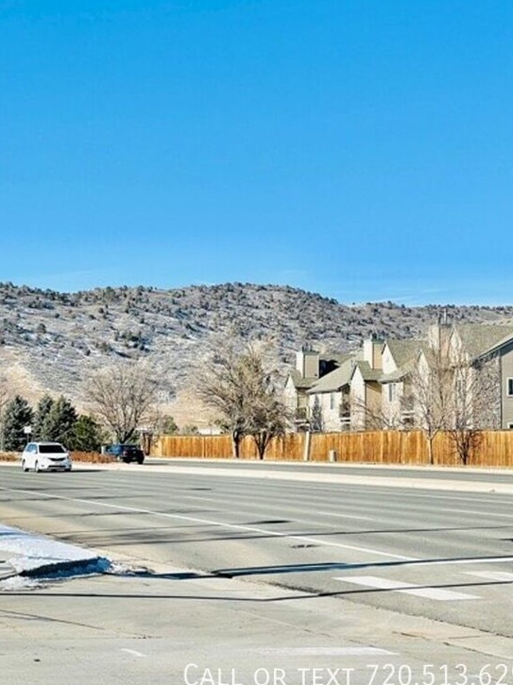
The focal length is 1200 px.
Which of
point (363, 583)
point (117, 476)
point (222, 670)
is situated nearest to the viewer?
point (222, 670)

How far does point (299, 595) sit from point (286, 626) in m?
2.44

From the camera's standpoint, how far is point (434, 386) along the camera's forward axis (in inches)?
2725

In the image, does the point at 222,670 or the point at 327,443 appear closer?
the point at 222,670

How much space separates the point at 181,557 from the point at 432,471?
38.1m

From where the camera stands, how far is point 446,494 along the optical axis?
34.6 meters

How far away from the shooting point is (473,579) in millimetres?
15049

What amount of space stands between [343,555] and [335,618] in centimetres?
584

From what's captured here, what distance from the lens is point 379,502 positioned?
31009 millimetres

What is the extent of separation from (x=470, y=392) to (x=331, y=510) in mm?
43273

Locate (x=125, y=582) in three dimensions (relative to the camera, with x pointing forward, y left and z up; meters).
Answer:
(14.78, 1.61, -2.95)

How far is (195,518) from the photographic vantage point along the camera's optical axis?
25560mm

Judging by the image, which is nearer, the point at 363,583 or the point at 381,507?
the point at 363,583

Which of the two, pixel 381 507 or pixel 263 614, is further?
pixel 381 507

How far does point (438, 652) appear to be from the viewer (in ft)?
33.5

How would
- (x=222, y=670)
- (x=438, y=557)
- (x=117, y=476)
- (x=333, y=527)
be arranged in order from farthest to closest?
(x=117, y=476) > (x=333, y=527) > (x=438, y=557) > (x=222, y=670)

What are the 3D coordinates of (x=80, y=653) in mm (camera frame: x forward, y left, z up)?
(9801, 1430, -2530)

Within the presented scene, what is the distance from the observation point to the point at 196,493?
35561 millimetres

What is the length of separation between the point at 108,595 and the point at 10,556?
4049 mm

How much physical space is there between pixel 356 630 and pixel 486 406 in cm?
6148

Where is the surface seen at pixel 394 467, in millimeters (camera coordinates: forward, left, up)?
(63548, -7306, -6605)

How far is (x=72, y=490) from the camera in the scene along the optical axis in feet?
127

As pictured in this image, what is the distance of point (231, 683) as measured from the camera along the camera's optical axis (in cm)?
854
